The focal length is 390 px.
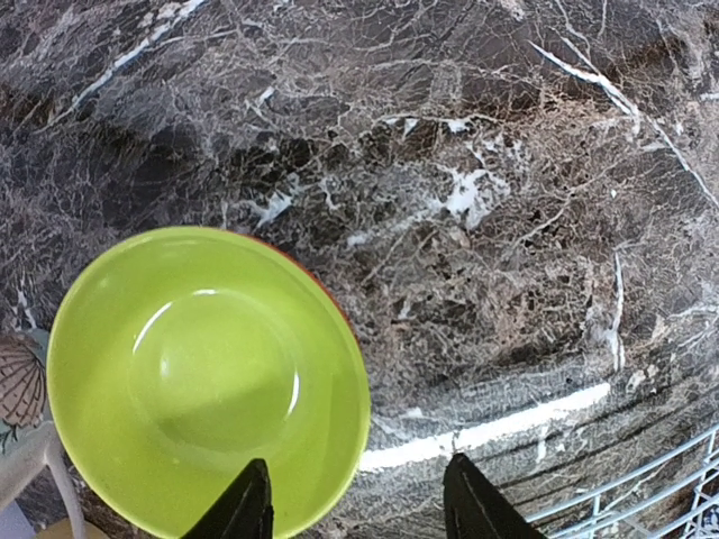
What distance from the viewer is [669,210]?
174 millimetres

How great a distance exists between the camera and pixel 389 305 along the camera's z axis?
0.182m

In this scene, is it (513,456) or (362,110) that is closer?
(362,110)

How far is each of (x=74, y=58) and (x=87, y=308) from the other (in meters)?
0.167

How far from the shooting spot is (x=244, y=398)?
0.148 meters

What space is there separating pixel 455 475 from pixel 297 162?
145mm

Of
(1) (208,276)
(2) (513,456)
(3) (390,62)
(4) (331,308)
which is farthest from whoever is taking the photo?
(2) (513,456)

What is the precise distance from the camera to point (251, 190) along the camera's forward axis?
0.175m

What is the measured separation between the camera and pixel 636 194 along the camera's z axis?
174mm

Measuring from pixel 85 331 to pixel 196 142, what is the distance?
105 mm

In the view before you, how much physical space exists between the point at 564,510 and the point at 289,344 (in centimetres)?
22.1

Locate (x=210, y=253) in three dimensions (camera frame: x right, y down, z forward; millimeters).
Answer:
(-46, -6, 122)

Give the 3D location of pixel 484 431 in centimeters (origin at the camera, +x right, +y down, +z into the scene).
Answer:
(7.4, 8.8, 19.0)

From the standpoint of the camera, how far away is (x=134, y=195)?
176 millimetres

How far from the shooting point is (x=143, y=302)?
133 millimetres

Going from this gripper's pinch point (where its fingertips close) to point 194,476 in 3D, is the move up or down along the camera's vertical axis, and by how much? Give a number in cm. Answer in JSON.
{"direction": "down", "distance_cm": 3.1}

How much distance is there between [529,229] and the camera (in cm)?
17.7

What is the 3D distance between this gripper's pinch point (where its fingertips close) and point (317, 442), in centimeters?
4.8

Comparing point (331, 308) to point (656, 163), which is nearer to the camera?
point (331, 308)

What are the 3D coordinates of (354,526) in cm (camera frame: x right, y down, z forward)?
(0.3, 15.4, 19.8)

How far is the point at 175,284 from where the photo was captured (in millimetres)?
135

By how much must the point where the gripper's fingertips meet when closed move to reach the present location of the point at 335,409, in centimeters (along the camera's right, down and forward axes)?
(-0.8, -0.4, 4.2)

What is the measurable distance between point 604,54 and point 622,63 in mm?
14

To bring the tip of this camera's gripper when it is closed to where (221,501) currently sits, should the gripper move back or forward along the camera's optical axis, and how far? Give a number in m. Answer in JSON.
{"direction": "back", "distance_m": 0.024}

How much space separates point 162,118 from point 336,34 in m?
0.098

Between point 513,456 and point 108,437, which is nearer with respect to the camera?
point 108,437

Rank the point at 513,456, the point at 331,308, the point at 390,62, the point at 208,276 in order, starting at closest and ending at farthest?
1. the point at 331,308
2. the point at 208,276
3. the point at 390,62
4. the point at 513,456
